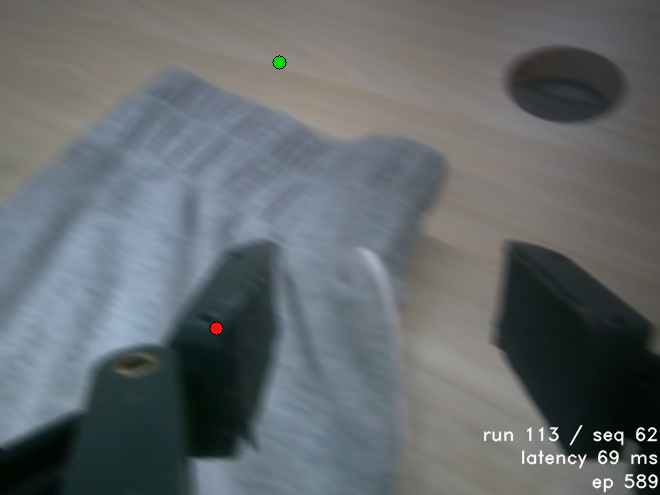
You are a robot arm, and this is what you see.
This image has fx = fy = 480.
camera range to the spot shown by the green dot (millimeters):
256
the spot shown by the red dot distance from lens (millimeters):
69
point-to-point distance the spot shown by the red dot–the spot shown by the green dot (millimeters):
218
